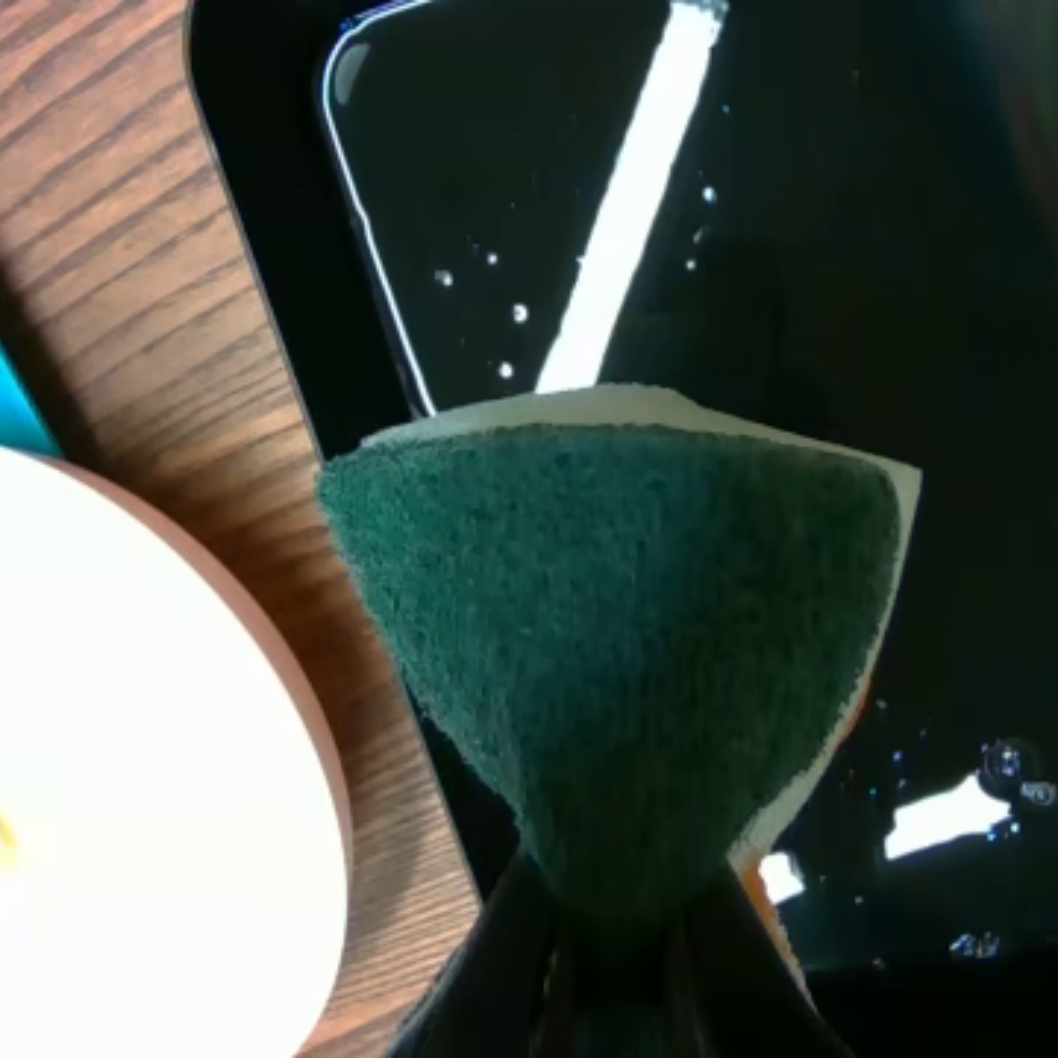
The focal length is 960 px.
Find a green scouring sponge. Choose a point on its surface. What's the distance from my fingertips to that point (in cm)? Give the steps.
Where the fingertips would meet: at (612, 875), depth: about 9.5 cm
Green scouring sponge: at (627, 553), depth: about 7.1 cm
Ahead = object depth - fingertip depth = 7.1 - 9.5 = -2.4 cm
Right of the fingertips: about 0.1 cm
Down from the fingertips: about -3.3 cm
Total distance = sqrt(ahead^2 + right^2 + down^2) = sqrt((-2.4)^2 + 0.1^2 + (-3.3)^2) = 4.1 cm
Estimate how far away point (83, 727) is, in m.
0.25
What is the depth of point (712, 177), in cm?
20.5
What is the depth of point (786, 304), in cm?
21.0
